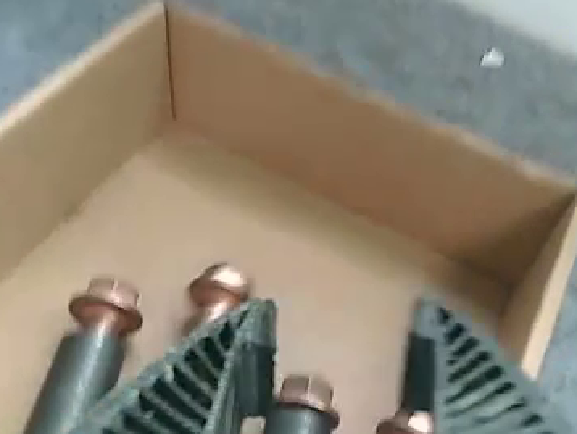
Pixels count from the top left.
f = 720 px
Range to the surface at (571, 100) (centimetres)?
31.8

Range to the surface at (247, 55) (centimetres)?
23.6

Range to the surface at (506, 223) (centimetres)?
22.9

Range to the surface at (323, 63) (centimetres)?
31.6

Range to the surface at (510, 78) (centimetres)?
32.4

